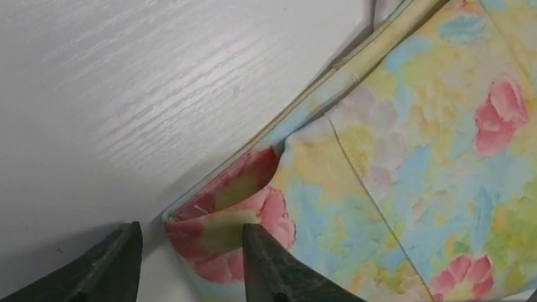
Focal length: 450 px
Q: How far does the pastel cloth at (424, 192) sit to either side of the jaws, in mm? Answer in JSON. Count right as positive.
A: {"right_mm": 103}
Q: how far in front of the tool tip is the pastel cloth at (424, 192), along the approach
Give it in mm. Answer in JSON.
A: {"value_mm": 40}
